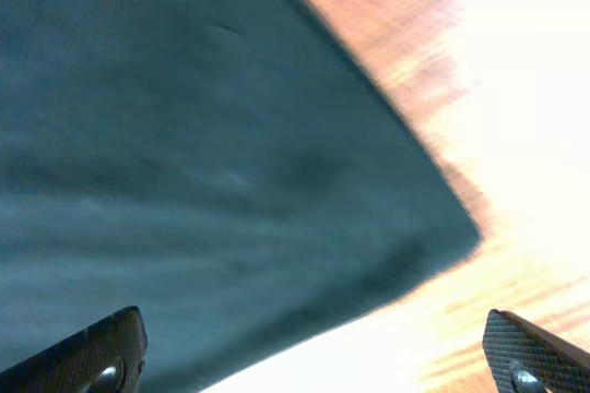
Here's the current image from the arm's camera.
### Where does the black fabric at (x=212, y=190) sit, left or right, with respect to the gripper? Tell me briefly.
The black fabric is positioned to the gripper's left.

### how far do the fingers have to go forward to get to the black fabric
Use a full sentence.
The axial distance from the jaws to the black fabric is 5.3 cm.

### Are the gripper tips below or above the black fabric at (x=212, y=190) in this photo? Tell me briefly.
The gripper tips appear below the black fabric at (x=212, y=190) in the photo.

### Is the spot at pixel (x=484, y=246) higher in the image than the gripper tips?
Yes.

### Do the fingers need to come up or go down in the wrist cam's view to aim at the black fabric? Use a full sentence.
Going by the hand-eye camera, the hand must shift toward the black fabric up.

